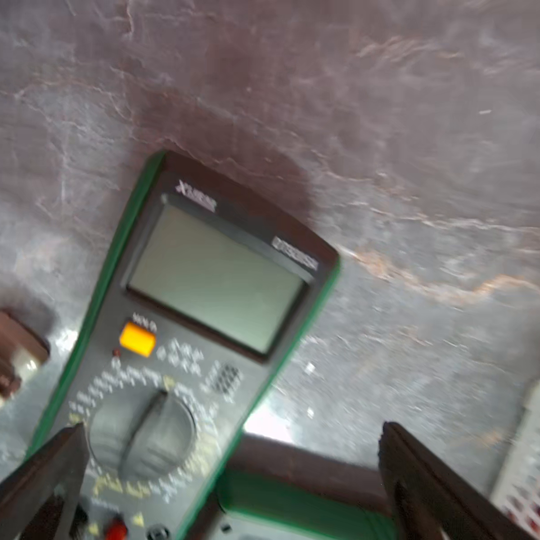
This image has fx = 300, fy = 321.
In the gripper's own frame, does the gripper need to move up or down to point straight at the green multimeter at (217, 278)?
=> up
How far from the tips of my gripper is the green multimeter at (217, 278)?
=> 5.5 centimeters
